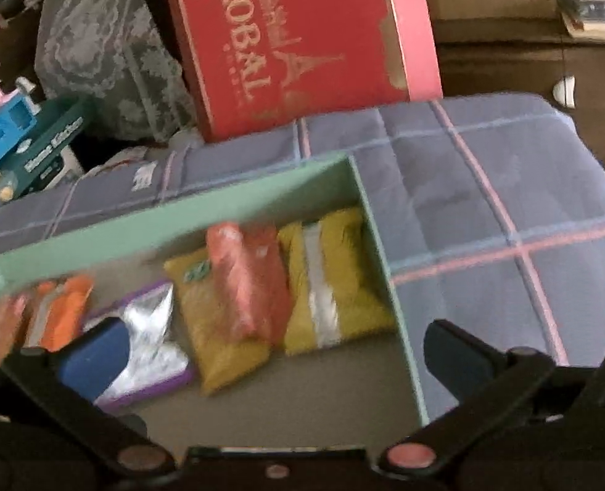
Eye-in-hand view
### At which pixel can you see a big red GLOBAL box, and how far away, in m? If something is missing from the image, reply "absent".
(294, 15), 0.52 meters

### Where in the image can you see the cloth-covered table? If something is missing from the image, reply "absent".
(504, 204)

